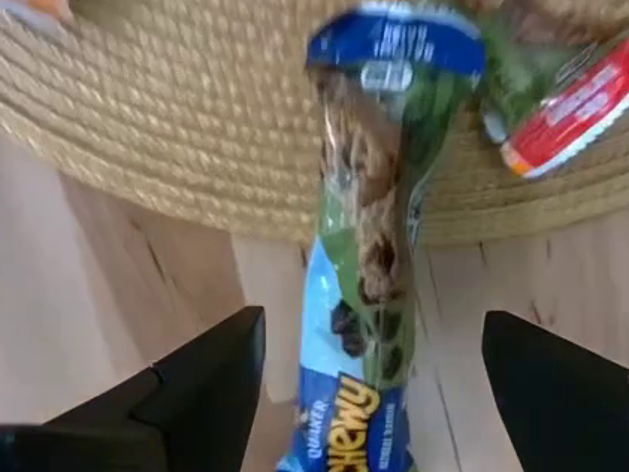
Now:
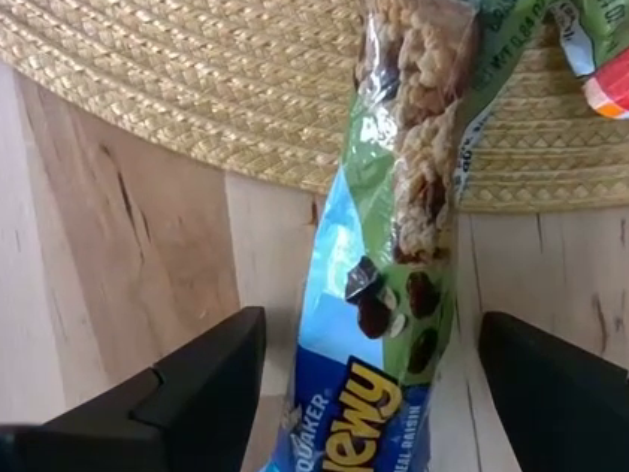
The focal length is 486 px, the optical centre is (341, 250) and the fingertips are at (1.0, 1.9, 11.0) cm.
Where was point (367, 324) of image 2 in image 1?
[348, 348]
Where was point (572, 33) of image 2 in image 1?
[488, 109]
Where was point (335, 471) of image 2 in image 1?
[337, 455]
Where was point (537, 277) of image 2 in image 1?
[483, 290]
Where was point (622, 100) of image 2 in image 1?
[531, 157]
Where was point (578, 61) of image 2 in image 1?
[495, 131]
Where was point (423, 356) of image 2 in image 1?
[393, 367]
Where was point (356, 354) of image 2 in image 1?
[343, 370]
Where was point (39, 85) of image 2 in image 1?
[78, 180]
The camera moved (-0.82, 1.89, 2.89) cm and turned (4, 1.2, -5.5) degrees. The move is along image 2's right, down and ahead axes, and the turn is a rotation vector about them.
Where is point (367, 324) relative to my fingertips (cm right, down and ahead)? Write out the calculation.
Match in image 1: (348, 348)
Lens distortion: small
Without the rotation = (348, 348) rotated by (-4, -1.2, 5.5) degrees = (327, 384)
Shift in y = 384 - 324 = 60 px
Pixels from centre = 384 - 250 = 134 px
Depth = (focal length × move down - pixels from centre × move ahead) / shift = (486 × 1.89 - 134 × 2.89) / 60 = (918.54 - 387.26) / 60 = 531.28 / 60 = 8.9 cm
Right of the camera = (x - centre x) × depth / focal length = (367 - 341) × 8.9 / 486 = 0.5 cm
Down from the camera = (y - centre y) × depth / focal length = (324 - 250) × 8.9 / 486 = 1.4 cm
From the fingertips = (right, down, depth) - fingertips = (0.5, 1.4, 8.9) - (1.0, 1.9, 11.0) = (-0.5, -0.5, -2.1) cm
Between the fingers? maybe
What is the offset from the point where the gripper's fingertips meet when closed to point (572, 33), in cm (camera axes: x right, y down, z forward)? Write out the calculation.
Match in image 1: (488, 109)
Lens distortion: small
Without the rotation = (488, 109) rotated by (-4, -1.2, 5.5) degrees = (486, 160)
Shift in y = 160 - 33 = 127 px
Pixels from centre = 160 - 250 = -90 px
Depth = (focal length × move down - pixels from centre × move ahead) / shift = (486 × 1.89 - (-90) × 2.89) / 127 = (918.54 - (-260.1)) / 127 = 1178.64 / 127 = 9.3 cm
Right of the camera = (x - centre x) × depth / focal length = (572 - 341) × 9.3 / 486 = 4.4 cm
Down from the camera = (y - centre y) × depth / focal length = (33 - 250) × 9.3 / 486 = -4.2 cm
From the fingertips = (right, down, depth) - fingertips = (4.4, -4.2, 9.3) - (1.0, 1.9, 11.0) = (3.4, -6.1, -1.7) cm
Between the fingers? no
